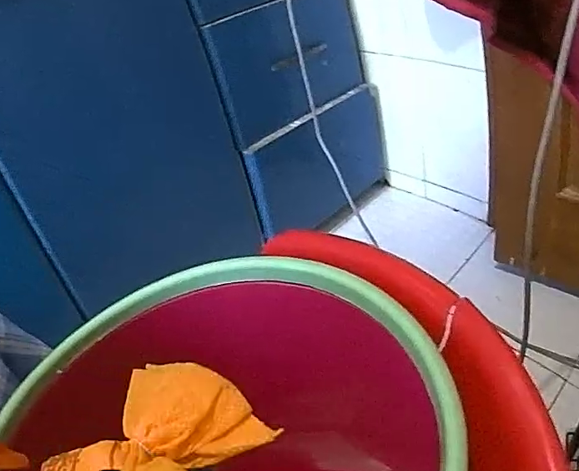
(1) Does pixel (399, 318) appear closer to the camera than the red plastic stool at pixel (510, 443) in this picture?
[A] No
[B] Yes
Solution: A
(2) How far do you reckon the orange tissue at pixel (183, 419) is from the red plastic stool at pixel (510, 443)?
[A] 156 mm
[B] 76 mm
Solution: A
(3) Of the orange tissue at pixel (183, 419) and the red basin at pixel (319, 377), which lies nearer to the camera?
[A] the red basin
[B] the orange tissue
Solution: B
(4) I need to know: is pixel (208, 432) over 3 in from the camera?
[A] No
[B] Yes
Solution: B
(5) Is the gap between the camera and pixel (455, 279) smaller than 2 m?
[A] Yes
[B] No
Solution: A
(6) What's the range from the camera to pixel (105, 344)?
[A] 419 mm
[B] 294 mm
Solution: B
